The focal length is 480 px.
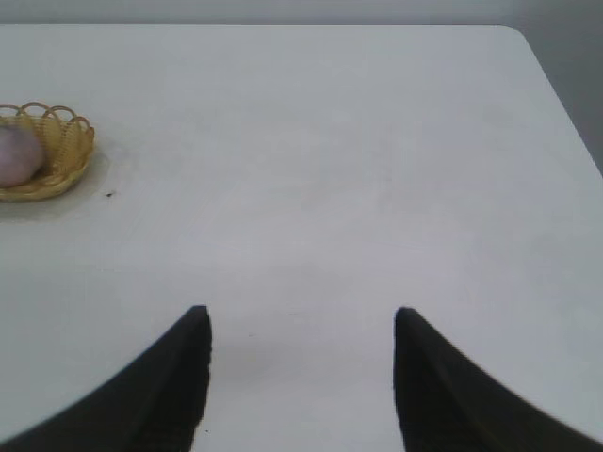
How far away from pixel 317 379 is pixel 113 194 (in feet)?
0.82

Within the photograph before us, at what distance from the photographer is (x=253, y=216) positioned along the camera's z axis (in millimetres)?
419

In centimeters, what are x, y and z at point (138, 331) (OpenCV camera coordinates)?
(-11.8, 8.3, 34.7)

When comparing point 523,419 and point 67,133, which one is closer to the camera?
point 523,419

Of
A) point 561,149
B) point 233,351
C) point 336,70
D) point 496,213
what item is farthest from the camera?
point 336,70

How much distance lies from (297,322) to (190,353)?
0.26 metres

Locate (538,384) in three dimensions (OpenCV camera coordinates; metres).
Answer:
(0.153, 0.111, 0.320)

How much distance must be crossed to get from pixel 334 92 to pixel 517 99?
0.651ft

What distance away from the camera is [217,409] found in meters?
0.31

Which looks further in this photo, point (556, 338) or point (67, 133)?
point (67, 133)

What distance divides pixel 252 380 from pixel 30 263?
20.7 centimetres

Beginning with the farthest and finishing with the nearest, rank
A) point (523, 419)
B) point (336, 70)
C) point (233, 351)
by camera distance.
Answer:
point (336, 70) → point (233, 351) → point (523, 419)

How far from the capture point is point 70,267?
1.262 ft

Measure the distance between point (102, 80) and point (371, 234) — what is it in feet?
1.20

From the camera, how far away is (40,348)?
1.113 ft

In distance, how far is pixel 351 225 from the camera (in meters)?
0.41

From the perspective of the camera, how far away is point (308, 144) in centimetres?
48.1

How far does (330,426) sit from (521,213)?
24.6cm

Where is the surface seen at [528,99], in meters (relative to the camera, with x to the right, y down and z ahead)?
(0.241, -0.126, 0.527)

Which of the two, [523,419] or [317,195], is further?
[317,195]

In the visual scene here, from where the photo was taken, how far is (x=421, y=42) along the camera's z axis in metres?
0.60

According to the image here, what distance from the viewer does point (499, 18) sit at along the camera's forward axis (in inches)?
26.08

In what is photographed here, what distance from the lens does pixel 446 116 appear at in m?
0.51
